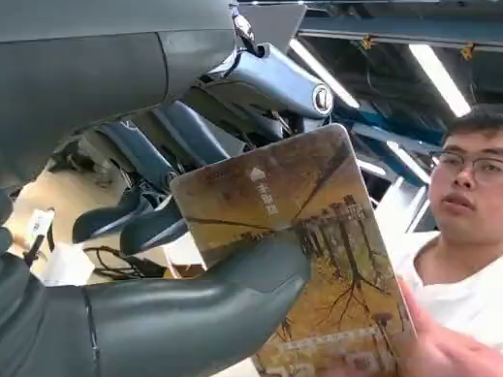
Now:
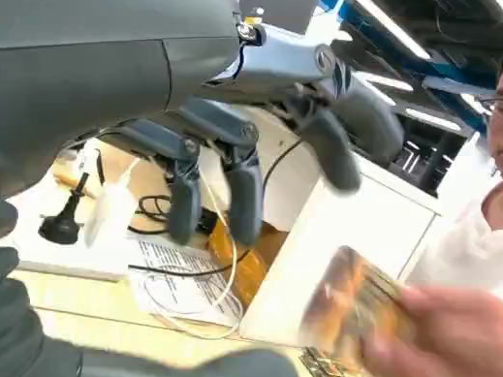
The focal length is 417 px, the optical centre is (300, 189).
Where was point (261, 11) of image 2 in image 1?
hidden
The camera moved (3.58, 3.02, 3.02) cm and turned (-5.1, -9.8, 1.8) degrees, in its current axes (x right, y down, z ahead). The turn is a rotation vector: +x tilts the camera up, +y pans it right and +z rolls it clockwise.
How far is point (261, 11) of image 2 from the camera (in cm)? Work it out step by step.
Same point in image 1: hidden, so can't triangulate
Depth by eye ≈ 64.8 cm
